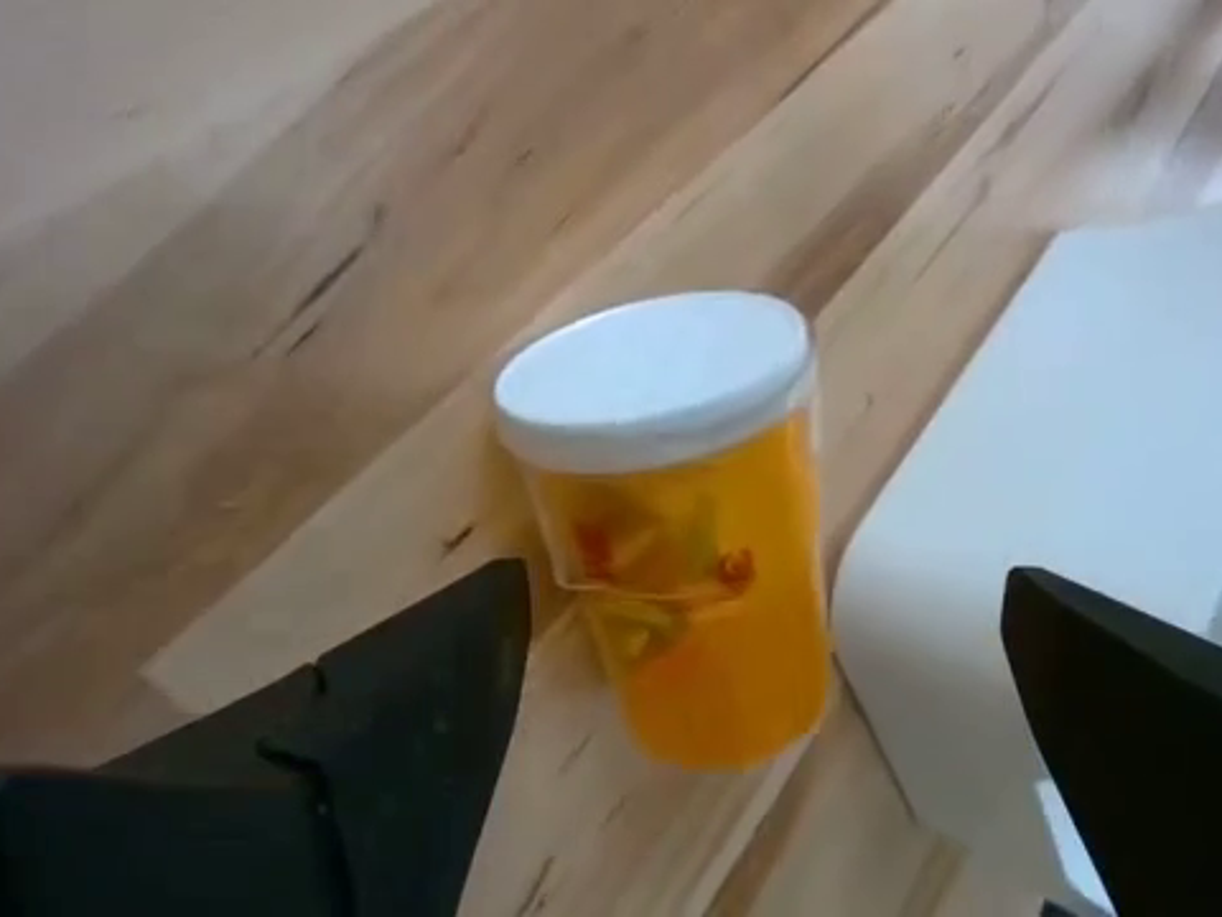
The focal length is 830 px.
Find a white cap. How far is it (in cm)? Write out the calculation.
Position in the image: (673, 373)
Endpoints: (500, 414), (810, 352)
Apparent size = √((810 − 500)² + (414 − 352)²) = 316 px
Actual size ≈ 4.1 cm
Distance from the camera = focal length × actual size ÷ apparent size = 830 × 4.1 ÷ 316 = 10.8 cm
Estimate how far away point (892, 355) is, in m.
0.21
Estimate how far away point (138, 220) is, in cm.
9.2
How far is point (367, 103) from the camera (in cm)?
10.8
